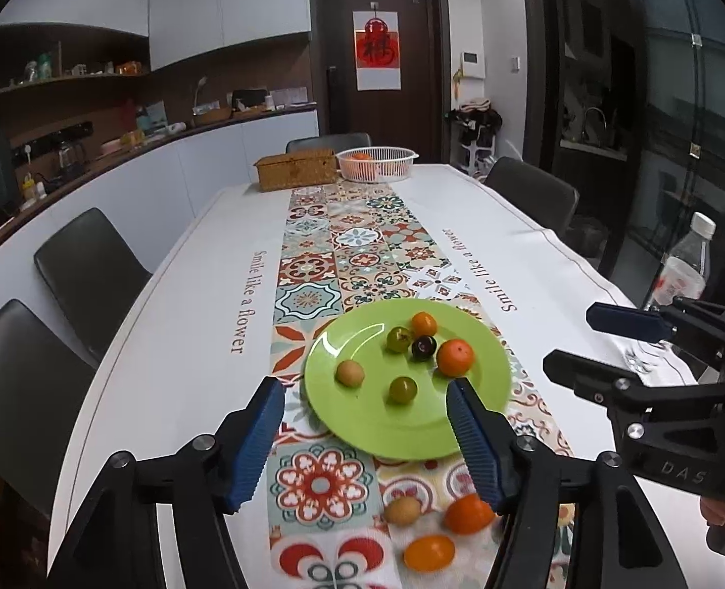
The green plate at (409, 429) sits 26.4 centimeters from the camera.
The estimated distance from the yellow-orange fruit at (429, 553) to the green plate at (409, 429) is 12.0 centimeters.
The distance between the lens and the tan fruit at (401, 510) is 19.1 centimeters.
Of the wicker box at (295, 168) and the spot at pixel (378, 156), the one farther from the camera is the spot at pixel (378, 156).
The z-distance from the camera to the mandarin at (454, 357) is 30.1 centimeters.
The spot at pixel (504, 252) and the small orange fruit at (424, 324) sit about 29.5 centimeters from each other.
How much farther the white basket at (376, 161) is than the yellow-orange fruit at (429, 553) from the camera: 70.1 centimeters.
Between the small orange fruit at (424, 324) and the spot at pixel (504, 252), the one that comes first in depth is the small orange fruit at (424, 324).
